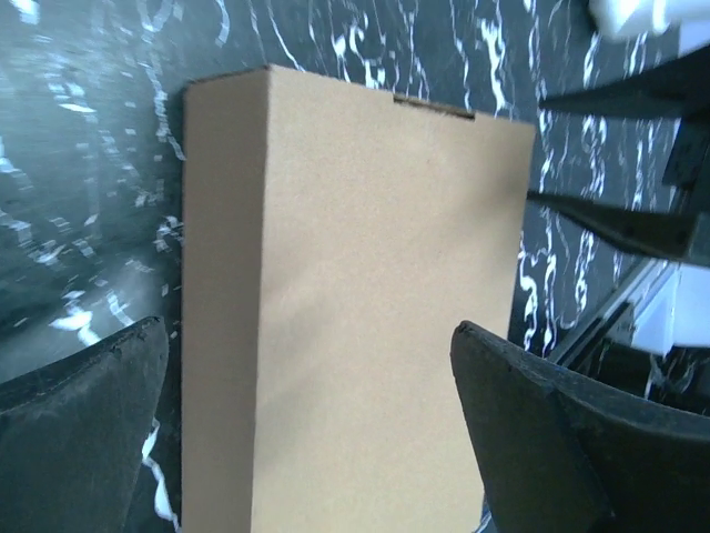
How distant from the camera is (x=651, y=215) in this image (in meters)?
0.244

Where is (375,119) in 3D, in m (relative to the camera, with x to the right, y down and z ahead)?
(0.008, -0.059, 0.194)

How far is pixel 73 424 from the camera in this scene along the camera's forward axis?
87mm

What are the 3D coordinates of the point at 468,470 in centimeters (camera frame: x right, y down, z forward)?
(7.0, 12.5, 29.9)

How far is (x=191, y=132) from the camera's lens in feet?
0.644

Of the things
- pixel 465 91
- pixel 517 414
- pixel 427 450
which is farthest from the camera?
pixel 465 91

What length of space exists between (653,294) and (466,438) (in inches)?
22.09

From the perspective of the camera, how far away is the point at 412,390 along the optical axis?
244 mm

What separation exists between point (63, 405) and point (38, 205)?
0.385 feet

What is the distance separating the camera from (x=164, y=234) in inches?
8.06

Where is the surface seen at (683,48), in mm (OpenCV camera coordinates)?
(401, -267, 618)

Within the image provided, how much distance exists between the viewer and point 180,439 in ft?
0.745

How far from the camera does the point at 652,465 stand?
0.064 meters

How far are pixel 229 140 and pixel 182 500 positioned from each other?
6.98 inches

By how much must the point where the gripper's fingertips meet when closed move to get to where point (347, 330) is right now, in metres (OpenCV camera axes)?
(0.011, 0.008, 0.057)

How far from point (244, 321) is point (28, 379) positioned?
9.3 cm

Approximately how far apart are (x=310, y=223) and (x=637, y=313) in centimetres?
64.6

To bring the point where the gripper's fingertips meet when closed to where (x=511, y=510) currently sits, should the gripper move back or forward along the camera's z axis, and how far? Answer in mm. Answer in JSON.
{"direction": "back", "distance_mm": 42}

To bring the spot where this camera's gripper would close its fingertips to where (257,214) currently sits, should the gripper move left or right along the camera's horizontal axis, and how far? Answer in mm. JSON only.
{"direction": "left", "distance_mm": 20}

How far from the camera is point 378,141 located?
198mm

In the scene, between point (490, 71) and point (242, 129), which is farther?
point (490, 71)

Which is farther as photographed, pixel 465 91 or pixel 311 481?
pixel 465 91

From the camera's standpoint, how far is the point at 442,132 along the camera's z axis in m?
0.225

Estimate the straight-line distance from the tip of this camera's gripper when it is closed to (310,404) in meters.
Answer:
0.062

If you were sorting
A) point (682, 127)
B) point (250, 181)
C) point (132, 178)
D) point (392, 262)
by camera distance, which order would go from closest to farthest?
point (250, 181)
point (132, 178)
point (392, 262)
point (682, 127)

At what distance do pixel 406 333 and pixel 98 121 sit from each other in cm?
16.2

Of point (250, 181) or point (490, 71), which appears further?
point (490, 71)
